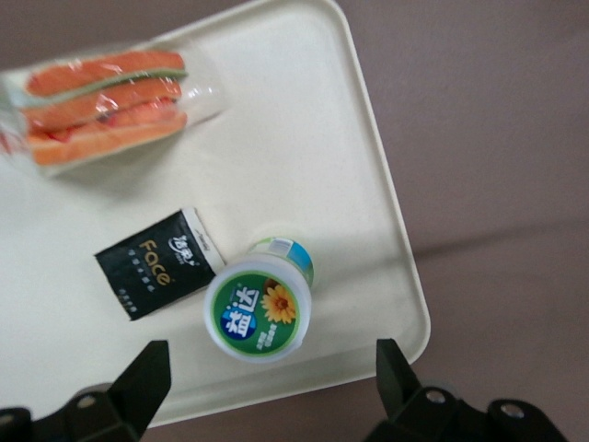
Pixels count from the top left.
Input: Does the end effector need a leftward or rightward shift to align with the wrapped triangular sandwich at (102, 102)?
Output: In this image, the wrapped triangular sandwich at (102, 102) sits on the gripper's left.
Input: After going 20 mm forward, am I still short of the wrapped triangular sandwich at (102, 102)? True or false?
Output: True
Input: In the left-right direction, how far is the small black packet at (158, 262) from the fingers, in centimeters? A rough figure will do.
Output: The off-center distance of the small black packet at (158, 262) from the gripper centerline is 8 cm left.
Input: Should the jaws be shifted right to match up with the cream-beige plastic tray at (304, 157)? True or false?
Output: True
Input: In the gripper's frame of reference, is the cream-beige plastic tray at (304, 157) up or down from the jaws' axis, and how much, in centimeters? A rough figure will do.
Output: In the tool frame, the vertical correction needed to align with the cream-beige plastic tray at (304, 157) is 9 cm up.
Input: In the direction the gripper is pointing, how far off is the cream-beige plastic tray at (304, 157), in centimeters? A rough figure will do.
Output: For the fingertips to be even with the cream-beige plastic tray at (304, 157), the arm must advance 10 cm.
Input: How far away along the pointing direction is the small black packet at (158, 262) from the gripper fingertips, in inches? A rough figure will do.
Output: In the gripper's forward direction, the gap from the tips to the small black packet at (158, 262) measures 3 in.
